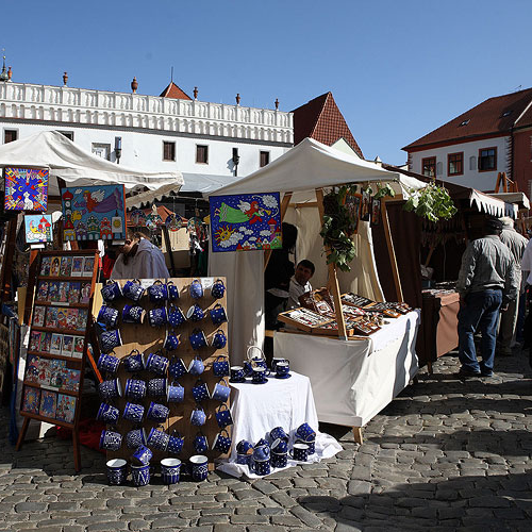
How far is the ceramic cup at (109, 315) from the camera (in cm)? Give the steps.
Edges: (113, 307), (106, 328)
Physical span ≈ 15.7 cm
Span in pixels = √((113 - 106)² + (328 - 307)²) = 22 px
Focal length ≈ 560 px
Distance from the camera = focal length × physical span / span in pixels = 560 × 15.7 / 22 = 399.6 cm
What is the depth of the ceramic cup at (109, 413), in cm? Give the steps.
Edges: (98, 410), (119, 417)
Physical span ≈ 15.5 cm
Span in pixels = √((119 - 98)² + (417 - 410)²) = 22 px
Distance from the camera = focal length × physical span / span in pixels = 560 × 15.5 / 22 = 394.5 cm
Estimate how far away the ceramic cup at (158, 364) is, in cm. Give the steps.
Edges: (145, 361), (168, 366)
Physical span ≈ 16.3 cm
Span in pixels = √((168 - 145)² + (366 - 361)²) = 24 px
Distance from the camera = focal length × physical span / span in pixels = 560 × 16.3 / 24 = 380.3 cm
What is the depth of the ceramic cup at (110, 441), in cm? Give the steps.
Edges: (100, 440), (122, 440)
Physical span ≈ 15.8 cm
Span in pixels = 122 - 100 = 22 px
Distance from the camera = focal length × physical span / span in pixels = 560 × 15.8 / 22 = 402.2 cm
